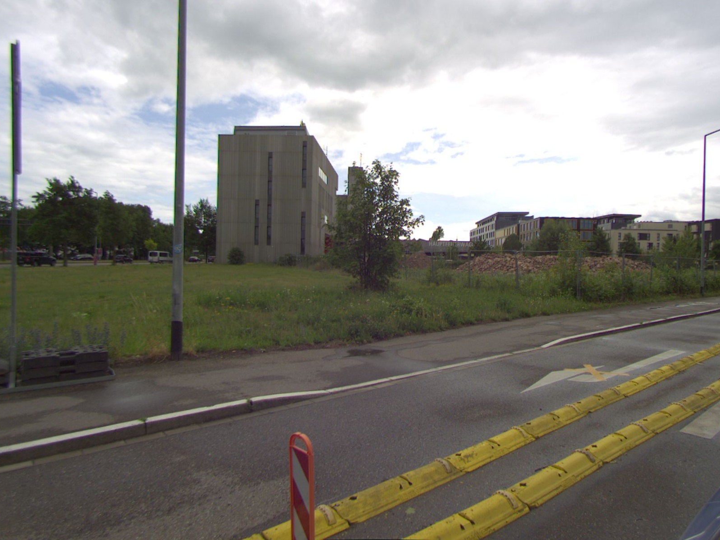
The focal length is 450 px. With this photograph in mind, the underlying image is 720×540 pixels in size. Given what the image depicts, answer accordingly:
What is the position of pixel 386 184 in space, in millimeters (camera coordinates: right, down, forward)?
(1088, -3348, 18107)

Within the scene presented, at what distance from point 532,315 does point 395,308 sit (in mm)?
4341

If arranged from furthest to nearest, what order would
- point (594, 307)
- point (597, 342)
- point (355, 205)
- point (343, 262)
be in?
1. point (355, 205)
2. point (343, 262)
3. point (594, 307)
4. point (597, 342)

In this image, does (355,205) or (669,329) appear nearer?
(669,329)

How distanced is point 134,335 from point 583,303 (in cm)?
1308

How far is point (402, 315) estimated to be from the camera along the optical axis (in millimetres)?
10197

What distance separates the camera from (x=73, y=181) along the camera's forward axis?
2137 inches

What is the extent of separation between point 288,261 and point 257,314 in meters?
67.8

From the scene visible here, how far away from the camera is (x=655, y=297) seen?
19.2m

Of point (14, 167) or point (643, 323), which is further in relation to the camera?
point (643, 323)

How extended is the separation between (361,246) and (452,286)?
581 centimetres

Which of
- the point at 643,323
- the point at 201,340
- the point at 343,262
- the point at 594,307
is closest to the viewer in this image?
the point at 201,340

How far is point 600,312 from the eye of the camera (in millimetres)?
13524

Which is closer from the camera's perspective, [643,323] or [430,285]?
[643,323]

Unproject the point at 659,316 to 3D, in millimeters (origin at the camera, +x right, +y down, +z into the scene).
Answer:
(8900, 1329, 12929)

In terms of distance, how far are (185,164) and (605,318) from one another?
1138 cm

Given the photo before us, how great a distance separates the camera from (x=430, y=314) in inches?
411

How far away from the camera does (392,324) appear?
922 centimetres

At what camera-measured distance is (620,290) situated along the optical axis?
17.3 meters

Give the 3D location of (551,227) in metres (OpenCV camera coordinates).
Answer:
(31.43, -6.72, 72.18)

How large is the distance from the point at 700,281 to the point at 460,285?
1395cm

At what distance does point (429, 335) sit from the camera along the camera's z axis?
9197mm

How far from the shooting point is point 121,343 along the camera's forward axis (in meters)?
7.18
